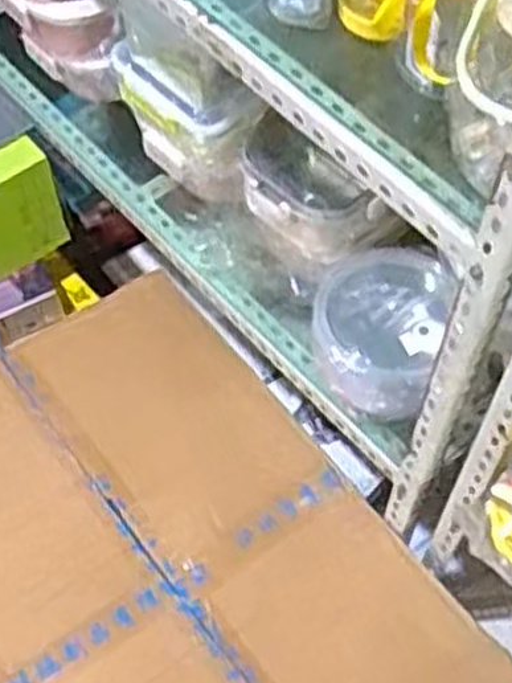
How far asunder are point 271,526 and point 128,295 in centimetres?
33.1

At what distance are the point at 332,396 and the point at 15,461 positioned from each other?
36.7cm

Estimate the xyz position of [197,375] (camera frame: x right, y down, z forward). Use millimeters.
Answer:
(-68, 40, 1171)

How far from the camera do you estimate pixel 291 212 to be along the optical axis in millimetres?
1006

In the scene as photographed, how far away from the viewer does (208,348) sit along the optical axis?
118.1 centimetres

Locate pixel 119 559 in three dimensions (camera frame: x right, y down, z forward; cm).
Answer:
(-14.5, 23.3, 106.4)

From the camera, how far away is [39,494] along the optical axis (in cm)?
109.6

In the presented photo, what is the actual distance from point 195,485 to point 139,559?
0.106 metres

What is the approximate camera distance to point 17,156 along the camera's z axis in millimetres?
1225

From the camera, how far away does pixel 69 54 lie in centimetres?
119.1

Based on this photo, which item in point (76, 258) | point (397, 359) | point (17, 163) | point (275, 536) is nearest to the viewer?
point (397, 359)

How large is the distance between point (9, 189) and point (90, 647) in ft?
1.828

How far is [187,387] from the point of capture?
116.6 centimetres

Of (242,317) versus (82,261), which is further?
(82,261)

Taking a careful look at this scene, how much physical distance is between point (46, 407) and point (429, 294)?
0.459 meters

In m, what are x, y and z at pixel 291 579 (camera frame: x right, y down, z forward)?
(0.038, 0.253, 1.056)

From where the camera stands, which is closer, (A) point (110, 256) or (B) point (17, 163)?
(B) point (17, 163)

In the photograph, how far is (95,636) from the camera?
1017 millimetres

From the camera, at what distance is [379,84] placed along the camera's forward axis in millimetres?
1093

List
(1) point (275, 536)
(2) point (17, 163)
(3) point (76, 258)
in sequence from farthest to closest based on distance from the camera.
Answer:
(3) point (76, 258) → (2) point (17, 163) → (1) point (275, 536)

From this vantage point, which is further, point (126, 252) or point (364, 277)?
point (126, 252)

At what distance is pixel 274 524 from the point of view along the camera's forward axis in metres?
1.094

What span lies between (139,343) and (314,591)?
14.04 inches
